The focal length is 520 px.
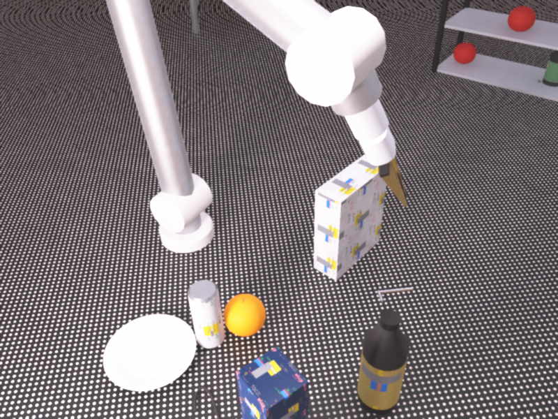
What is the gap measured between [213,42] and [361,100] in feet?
5.404

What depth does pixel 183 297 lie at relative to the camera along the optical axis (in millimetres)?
1066

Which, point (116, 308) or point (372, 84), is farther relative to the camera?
point (116, 308)

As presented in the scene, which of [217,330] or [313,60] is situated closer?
[313,60]

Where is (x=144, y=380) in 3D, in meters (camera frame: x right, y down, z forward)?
(-0.235, 0.298, 0.905)

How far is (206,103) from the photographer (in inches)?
68.39

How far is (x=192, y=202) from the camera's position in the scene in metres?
1.115

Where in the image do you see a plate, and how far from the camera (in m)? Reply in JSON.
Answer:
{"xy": [149, 352], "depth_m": 0.957}

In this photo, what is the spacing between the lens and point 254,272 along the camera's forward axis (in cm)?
111.5

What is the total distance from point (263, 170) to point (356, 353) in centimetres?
62.5

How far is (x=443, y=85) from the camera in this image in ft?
5.890

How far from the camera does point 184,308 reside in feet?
3.422

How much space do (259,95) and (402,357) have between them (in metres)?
1.202

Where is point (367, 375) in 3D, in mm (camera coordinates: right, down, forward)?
(137, 257, 807)

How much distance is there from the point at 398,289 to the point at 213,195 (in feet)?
1.755

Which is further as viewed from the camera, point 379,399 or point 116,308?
point 116,308

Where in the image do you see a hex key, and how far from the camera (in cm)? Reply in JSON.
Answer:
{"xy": [392, 291], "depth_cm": 105.8}

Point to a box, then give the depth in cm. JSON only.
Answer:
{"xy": [347, 217], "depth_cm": 100.8}

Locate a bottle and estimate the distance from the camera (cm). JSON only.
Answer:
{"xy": [383, 364], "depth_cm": 77.0}

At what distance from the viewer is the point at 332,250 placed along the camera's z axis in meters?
1.048

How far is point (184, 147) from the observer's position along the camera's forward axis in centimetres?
106.9
